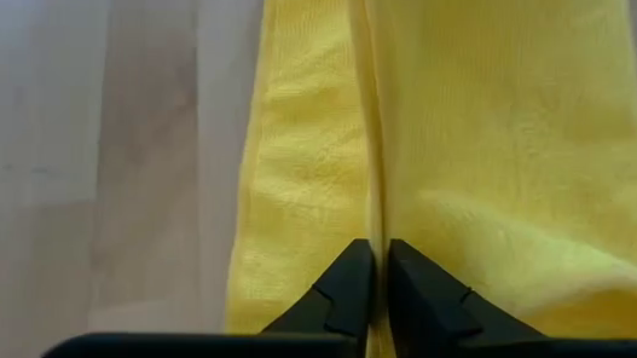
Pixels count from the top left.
> Quick sanity check: the point at 366,250 more than 0.2 metres out from the camera?
nope
> How far off is the point at 62,249 from whoever took this picture in m? A rough figure will do. Leave out the unit.
0.18
> From the camera's point of view, is the point at 301,317 more than 0.12 metres away?
nope
> Camera-to-point at 400,278 range in m? A rough figure will do. Leave out the unit.
0.08
> I'd like the distance from the camera to the point at 562,160. Measure in m. A rough figure will do. Leave out the unit.
0.14
> Compute the depth of the point at 61,219 in camera coordinates. Measure in m. A rough figure will do. Leave out the unit.
0.18
> Where along the depth axis is the point at 388,263, counting from the camera in m? A rough figure will do. Leave out the unit.
0.09
> How far is the point at 388,263 located from the point at 400,278 in m? A rough figure will do. Leave out the unit.
0.01
